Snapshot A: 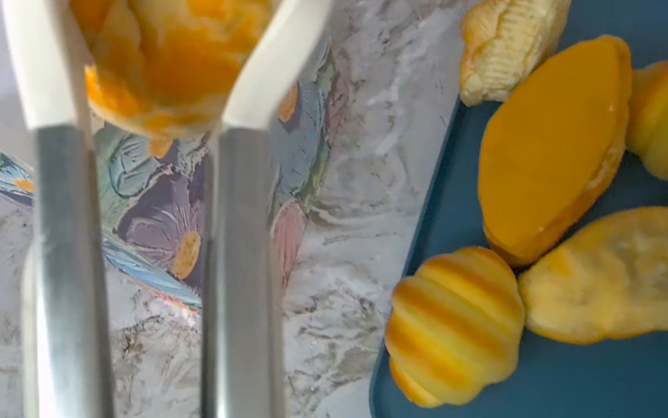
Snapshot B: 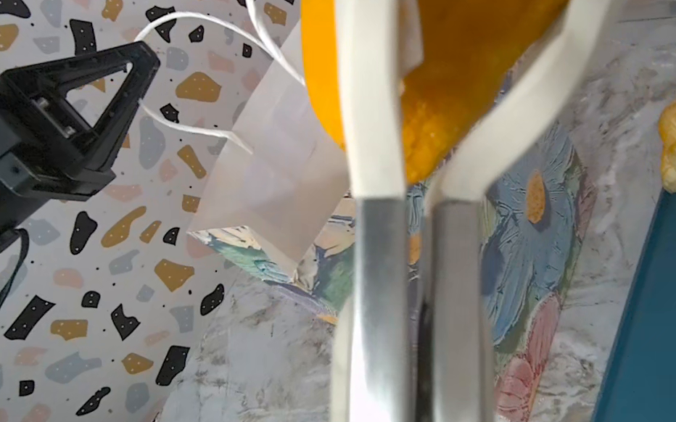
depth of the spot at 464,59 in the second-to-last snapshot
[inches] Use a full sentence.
The distance between the camera and the spot at 464,59 in the second-to-last snapshot comes out to 15.8in.
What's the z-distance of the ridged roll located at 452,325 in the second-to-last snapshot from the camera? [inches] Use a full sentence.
The depth of the ridged roll located at 452,325 in the second-to-last snapshot is 13.2in.
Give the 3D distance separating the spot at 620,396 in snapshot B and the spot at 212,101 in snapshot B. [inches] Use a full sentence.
The 3D distance between the spot at 620,396 in snapshot B and the spot at 212,101 in snapshot B comes to 25.0in.
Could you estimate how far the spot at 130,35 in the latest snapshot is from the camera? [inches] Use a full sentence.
The z-distance from the camera to the spot at 130,35 in the latest snapshot is 26.7in.
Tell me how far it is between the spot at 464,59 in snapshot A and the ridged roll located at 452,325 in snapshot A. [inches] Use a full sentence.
From the spot at 464,59 in snapshot A to the ridged roll located at 452,325 in snapshot A it is 6.7in.
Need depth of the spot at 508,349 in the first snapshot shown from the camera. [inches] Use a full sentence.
Looking through the camera, the spot at 508,349 in the first snapshot shown is about 13.5in away.
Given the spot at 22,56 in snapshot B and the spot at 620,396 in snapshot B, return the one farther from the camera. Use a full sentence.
Of the two, the spot at 22,56 in snapshot B and the spot at 620,396 in snapshot B, the farther is the spot at 22,56 in snapshot B.
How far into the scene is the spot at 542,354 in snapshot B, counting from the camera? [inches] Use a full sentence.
The camera depth at the spot at 542,354 in snapshot B is 15.0in.
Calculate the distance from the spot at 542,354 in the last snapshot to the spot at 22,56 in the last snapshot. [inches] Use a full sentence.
The segment joining the spot at 542,354 in the last snapshot and the spot at 22,56 in the last snapshot has a length of 25.0in.
